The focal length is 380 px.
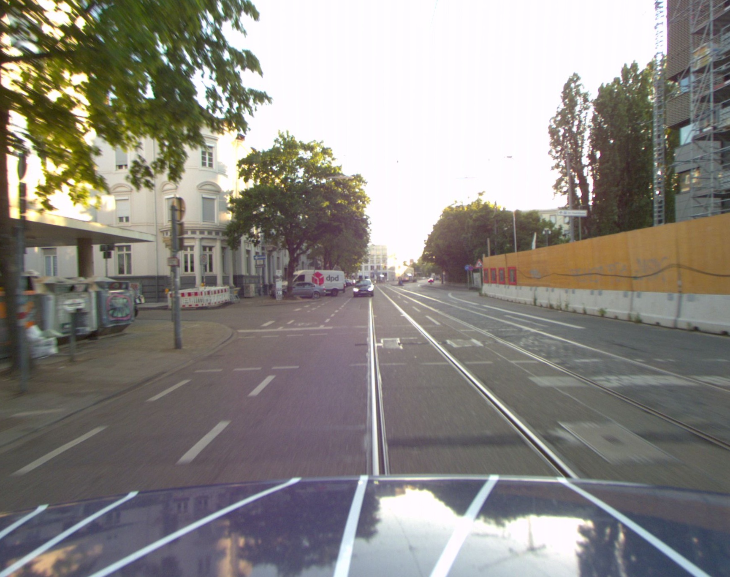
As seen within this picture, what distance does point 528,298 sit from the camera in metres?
21.4

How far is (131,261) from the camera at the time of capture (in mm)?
29397

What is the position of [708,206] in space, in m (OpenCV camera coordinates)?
(20.59, -4.92, 22.96)

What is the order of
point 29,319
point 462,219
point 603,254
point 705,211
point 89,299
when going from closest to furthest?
point 29,319
point 89,299
point 603,254
point 705,211
point 462,219

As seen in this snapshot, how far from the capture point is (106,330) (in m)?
10.00

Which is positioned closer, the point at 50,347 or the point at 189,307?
the point at 50,347

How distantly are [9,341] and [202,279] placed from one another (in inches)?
863

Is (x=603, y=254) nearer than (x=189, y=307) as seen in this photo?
Yes

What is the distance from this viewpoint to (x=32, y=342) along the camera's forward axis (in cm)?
767

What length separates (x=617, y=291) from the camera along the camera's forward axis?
13.6 m

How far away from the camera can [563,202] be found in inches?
1631

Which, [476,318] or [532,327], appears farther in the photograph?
[476,318]

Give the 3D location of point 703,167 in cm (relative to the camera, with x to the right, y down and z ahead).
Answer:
(2047, -732, 2314)

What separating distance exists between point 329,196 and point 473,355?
67.5 ft

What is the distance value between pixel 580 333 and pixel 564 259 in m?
7.30

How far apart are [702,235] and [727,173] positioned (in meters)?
12.6

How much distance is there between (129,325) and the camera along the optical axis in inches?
432

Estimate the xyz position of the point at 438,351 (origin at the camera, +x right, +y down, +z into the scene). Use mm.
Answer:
(1677, 1414, 8718)

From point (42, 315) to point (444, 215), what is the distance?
53086 mm

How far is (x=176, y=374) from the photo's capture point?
749cm

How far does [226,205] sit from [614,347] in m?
26.6

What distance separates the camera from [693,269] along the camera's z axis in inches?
408

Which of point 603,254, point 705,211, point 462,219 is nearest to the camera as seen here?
point 603,254
